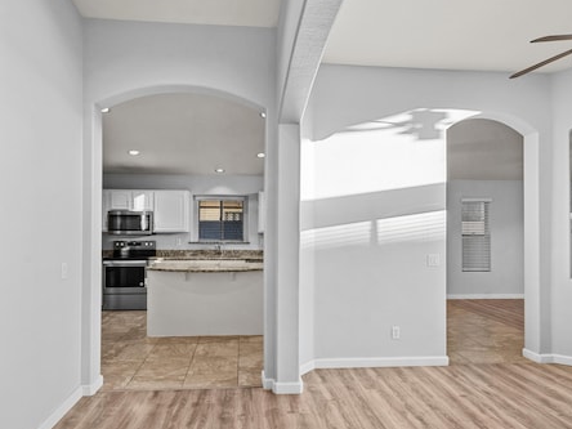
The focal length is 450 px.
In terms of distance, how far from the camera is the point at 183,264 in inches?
232

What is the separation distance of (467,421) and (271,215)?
2.07 meters

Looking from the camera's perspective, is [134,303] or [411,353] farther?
[134,303]

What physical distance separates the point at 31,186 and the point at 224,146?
164 inches

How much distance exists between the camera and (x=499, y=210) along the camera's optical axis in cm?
876

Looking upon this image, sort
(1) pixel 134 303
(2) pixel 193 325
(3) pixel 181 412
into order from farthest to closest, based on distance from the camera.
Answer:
(1) pixel 134 303, (2) pixel 193 325, (3) pixel 181 412

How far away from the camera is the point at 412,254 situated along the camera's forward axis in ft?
14.5

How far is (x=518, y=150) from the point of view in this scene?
7.05 meters

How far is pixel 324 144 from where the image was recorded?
14.0ft

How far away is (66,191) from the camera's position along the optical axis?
3.27 meters

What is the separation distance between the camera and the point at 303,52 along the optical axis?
2.41 m

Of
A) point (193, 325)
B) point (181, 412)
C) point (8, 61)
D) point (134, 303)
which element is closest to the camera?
point (8, 61)

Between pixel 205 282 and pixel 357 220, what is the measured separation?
226 centimetres

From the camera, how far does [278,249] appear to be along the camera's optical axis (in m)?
3.63

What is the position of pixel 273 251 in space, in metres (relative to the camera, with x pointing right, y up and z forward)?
(-0.10, -0.31, 3.76)

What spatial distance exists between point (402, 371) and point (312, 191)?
73.9 inches

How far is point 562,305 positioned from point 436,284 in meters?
1.31

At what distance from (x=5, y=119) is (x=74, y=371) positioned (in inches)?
78.9

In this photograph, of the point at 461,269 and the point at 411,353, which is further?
the point at 461,269

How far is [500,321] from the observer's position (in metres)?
6.61

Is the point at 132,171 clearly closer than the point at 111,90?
No

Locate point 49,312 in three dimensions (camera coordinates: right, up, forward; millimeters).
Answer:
(-1579, -652, 2992)

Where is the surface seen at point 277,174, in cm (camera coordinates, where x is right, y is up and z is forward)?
(-7, 33, 367)
